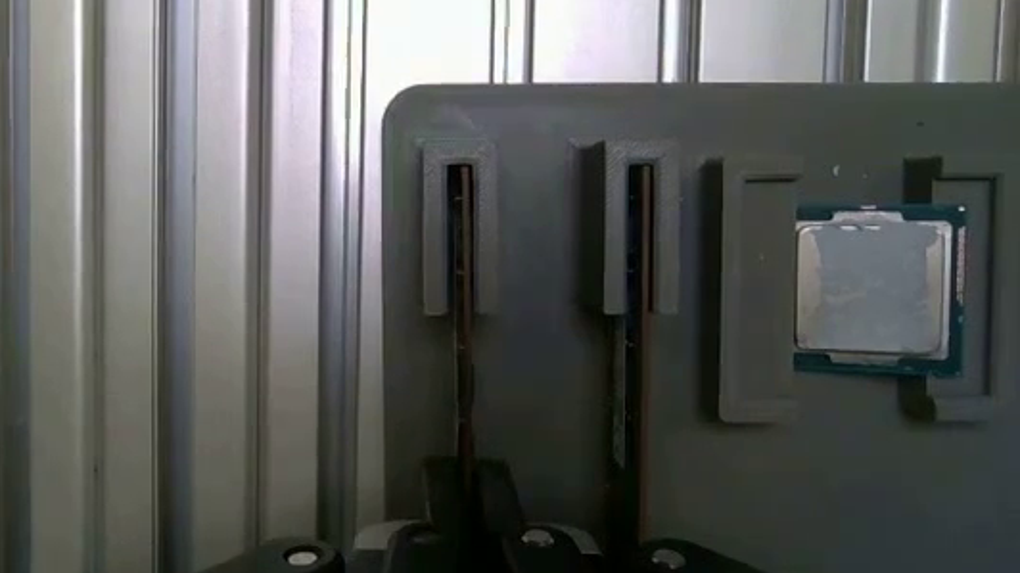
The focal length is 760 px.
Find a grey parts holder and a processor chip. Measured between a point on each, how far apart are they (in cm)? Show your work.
Grey parts holder: pixel (804, 476), depth ≈ 17.2 cm
Processor chip: pixel (880, 269), depth ≈ 16.1 cm
Offset in the image plane ≈ 4.9 cm
Depth offset = 17.2 - 16.1 = 1.1 cm
Straight-line distance = sqrt(offset in the image plane^2 + depth offset^2) = sqrt(4.9^2 + 1.1^2) = 5.0 cm
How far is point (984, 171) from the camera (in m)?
0.159
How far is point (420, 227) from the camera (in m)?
0.169
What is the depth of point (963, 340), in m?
0.162
